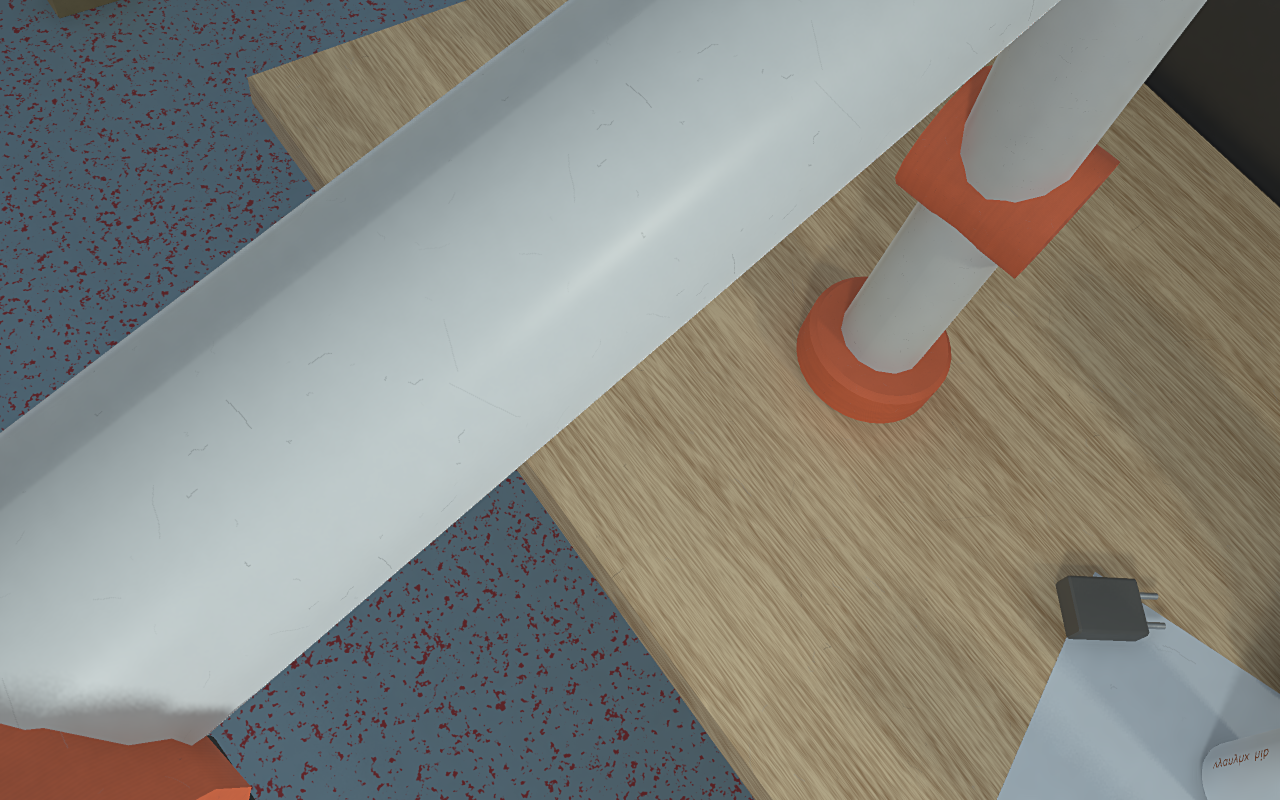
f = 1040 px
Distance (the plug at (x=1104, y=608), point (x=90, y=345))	118.9 cm
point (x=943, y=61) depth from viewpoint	18.1 cm
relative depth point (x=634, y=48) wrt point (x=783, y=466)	-49.7 cm
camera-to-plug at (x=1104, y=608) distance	63.3 cm
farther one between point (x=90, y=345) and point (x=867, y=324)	point (x=90, y=345)
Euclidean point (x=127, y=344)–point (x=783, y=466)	53.1 cm
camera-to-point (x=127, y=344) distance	15.8 cm
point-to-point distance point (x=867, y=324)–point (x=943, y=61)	46.9 cm
